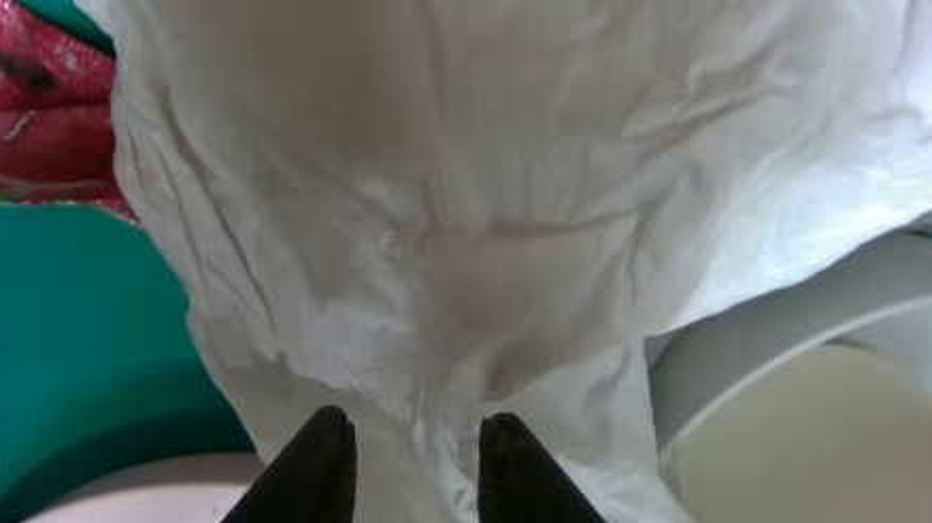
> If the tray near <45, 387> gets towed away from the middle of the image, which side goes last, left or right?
Right
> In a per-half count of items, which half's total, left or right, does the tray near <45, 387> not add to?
Right
